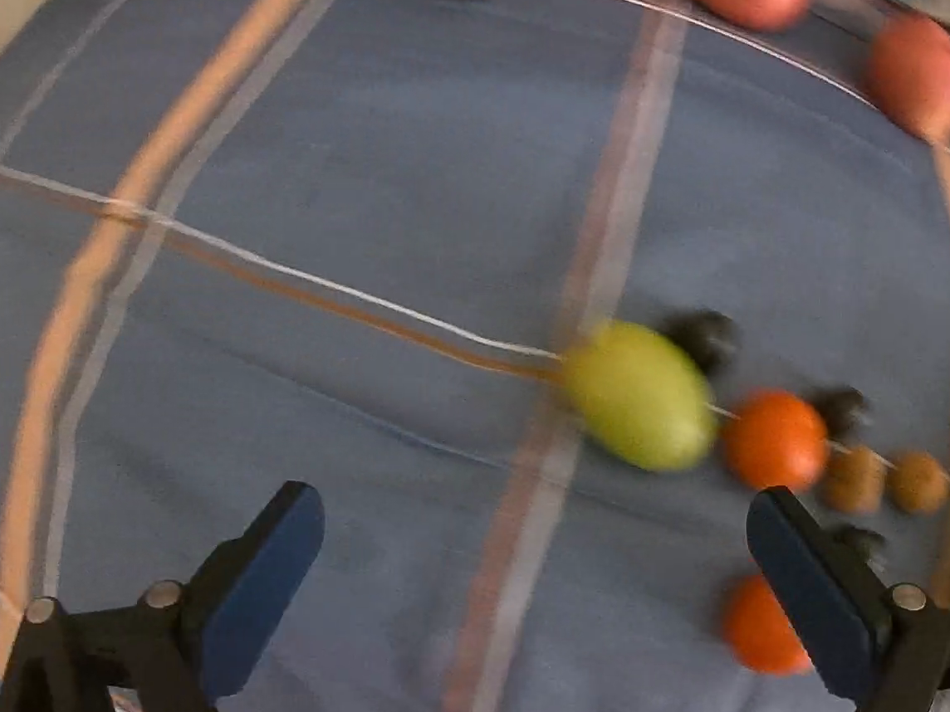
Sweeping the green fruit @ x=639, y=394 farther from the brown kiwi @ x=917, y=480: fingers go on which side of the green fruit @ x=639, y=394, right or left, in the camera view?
right
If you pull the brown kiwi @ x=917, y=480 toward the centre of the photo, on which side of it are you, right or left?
left
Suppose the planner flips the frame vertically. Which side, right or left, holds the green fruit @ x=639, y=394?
right
